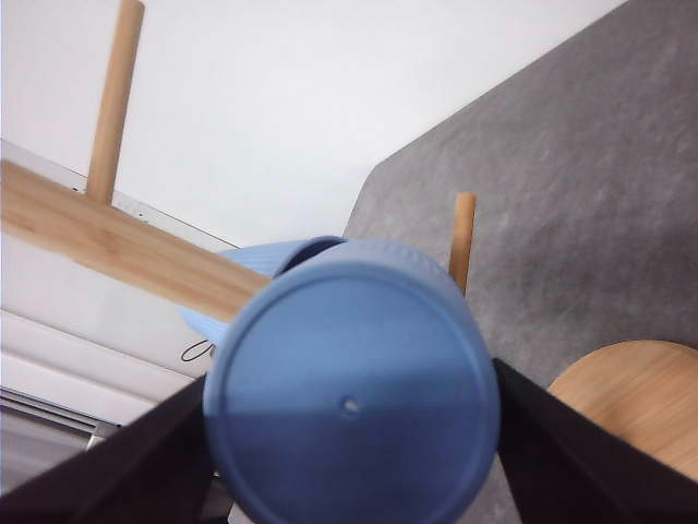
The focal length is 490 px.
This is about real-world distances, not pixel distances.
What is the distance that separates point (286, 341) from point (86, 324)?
188.0 centimetres

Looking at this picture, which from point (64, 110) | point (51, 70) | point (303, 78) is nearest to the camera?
point (303, 78)

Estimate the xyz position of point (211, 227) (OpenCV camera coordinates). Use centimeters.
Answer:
(-38.8, -8.7, 129.9)

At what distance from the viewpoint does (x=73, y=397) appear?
6.051ft

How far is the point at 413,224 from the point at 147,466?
0.63 meters

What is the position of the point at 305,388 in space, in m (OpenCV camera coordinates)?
(-0.010, 0.025, 0.096)

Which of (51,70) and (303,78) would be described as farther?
(51,70)

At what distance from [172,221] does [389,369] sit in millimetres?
1316

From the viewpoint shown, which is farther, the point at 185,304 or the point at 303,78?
the point at 303,78

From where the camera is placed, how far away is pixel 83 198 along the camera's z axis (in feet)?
0.59

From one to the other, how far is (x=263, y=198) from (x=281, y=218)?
0.261ft

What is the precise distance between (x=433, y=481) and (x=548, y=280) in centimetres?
34.8

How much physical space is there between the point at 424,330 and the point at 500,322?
0.37 metres

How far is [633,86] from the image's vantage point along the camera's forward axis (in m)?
0.42

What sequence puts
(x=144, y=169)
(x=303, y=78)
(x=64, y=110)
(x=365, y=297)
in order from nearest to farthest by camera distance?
(x=365, y=297) → (x=303, y=78) → (x=64, y=110) → (x=144, y=169)

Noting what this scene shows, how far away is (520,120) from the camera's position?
1.847ft

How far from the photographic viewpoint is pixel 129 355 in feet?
5.86

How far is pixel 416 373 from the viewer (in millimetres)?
94

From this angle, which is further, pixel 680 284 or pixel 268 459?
pixel 680 284

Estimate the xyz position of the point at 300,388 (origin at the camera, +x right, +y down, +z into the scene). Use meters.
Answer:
(-0.011, 0.025, 0.096)

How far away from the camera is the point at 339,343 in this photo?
95 mm

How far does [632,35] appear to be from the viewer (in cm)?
45.3

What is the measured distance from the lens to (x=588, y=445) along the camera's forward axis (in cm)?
8.4
